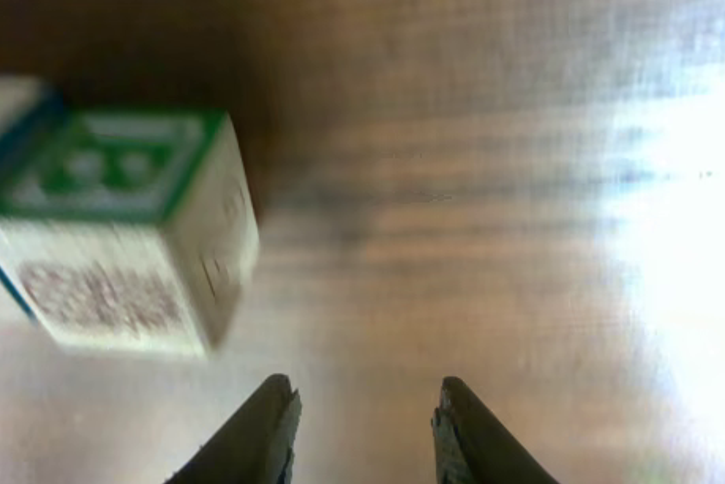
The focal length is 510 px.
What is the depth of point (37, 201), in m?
0.071
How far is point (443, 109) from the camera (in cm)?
8.4
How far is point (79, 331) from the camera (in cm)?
8.3
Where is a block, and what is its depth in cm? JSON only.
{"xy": [111, 217], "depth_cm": 6.8}
